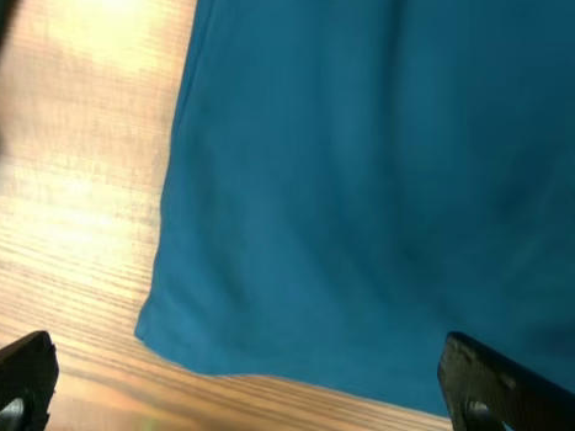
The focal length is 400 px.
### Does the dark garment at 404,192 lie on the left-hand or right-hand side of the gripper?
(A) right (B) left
(A)

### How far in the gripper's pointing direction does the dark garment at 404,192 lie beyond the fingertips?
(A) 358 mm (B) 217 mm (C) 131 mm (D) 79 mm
(C)

